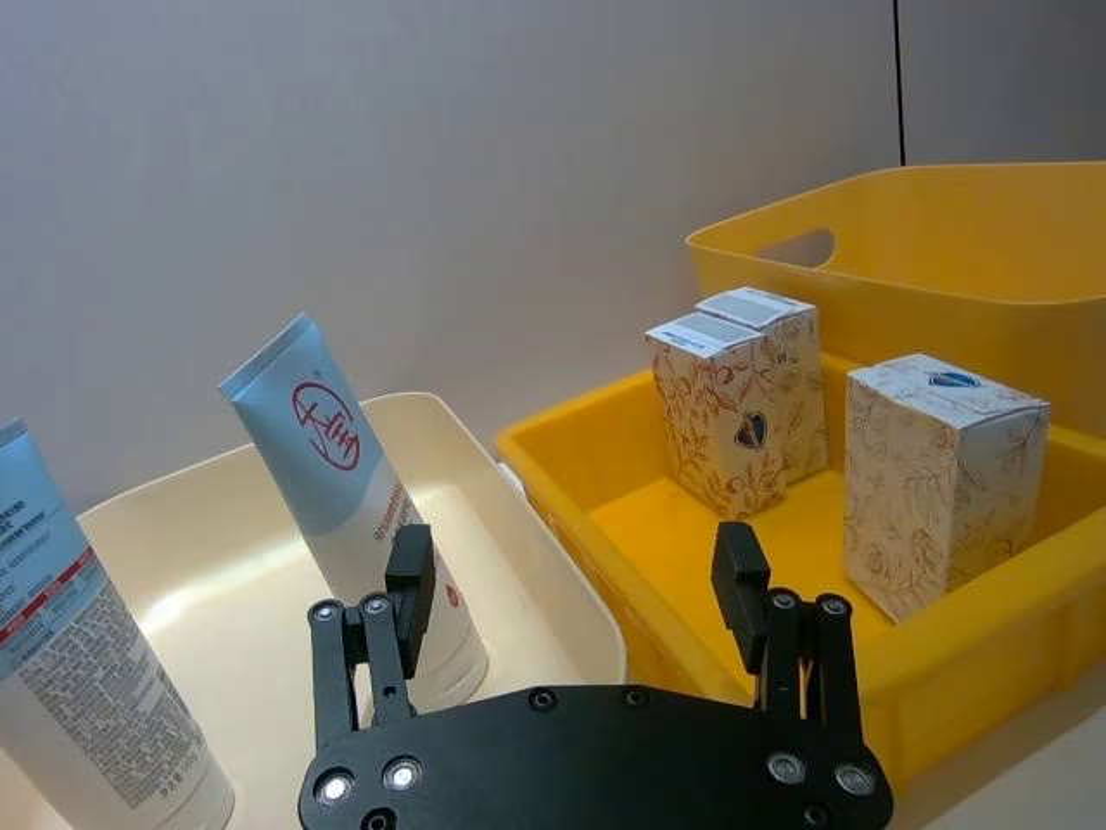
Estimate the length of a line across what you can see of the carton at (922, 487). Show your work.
True span ≈ 6.9 cm
Edges: (846, 485), (1038, 491)
Apparent span = √((1038 − 846)² + (491 − 485)²) = 192 px
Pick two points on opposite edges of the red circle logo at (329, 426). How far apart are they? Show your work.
True span ≈ 3.7 cm
Edges: (306, 382), (351, 467)
Apparent span = √((351 − 306)² + (467 − 382)²) = 96 px
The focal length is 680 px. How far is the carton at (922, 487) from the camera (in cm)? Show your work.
Distance = focal length × true span ÷ apparent span = 680 × 6.9 ÷ 192 = 24.4 cm
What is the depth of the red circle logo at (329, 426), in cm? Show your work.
Distance = focal length × true span ÷ apparent span = 680 × 3.7 ÷ 96 = 26.2 cm
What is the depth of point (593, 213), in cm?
48.5
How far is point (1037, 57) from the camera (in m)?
0.58
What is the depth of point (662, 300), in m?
0.53
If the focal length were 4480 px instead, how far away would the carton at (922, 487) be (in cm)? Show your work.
Distance = focal length × true span ÷ apparent span = 4480 × 6.9 ÷ 192 = 161.0 cm
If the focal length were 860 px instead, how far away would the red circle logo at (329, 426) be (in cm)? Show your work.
Distance = focal length × true span ÷ apparent span = 860 × 3.7 ÷ 96 = 33.1 cm
